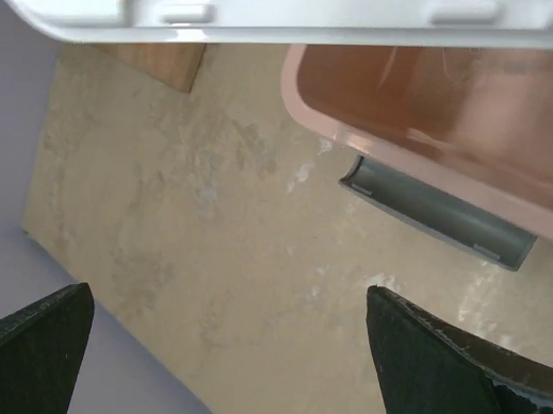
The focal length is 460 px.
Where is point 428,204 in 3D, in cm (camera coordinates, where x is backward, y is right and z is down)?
(-25.7, 8.3, -0.1)

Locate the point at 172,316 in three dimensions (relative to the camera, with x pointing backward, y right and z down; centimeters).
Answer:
(-53.5, -12.4, 13.0)

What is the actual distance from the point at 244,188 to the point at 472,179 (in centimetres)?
27.8

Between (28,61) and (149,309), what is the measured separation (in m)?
0.384

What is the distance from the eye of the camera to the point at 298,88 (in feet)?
0.879

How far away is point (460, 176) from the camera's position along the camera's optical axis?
22.5 cm

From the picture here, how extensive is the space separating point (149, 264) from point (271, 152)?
0.712 ft

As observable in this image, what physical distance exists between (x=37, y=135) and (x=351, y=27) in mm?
671

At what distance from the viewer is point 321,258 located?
427 mm

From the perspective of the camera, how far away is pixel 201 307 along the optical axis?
50.9cm

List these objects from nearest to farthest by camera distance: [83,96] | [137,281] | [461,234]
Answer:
[461,234], [137,281], [83,96]

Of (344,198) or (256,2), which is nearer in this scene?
(256,2)

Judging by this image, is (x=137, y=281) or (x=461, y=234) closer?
(x=461, y=234)

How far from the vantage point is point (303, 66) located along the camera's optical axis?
26.9cm

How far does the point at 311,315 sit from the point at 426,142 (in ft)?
0.635

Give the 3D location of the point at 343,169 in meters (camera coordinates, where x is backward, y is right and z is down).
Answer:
(-0.413, 0.059, -0.033)

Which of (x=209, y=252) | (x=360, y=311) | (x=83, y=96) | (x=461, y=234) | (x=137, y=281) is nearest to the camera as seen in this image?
(x=461, y=234)

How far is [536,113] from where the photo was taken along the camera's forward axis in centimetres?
32.8

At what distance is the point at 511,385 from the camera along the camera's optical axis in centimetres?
7.2

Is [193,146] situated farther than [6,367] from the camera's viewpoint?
Yes

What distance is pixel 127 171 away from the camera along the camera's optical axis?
568 millimetres

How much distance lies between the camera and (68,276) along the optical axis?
65.1cm
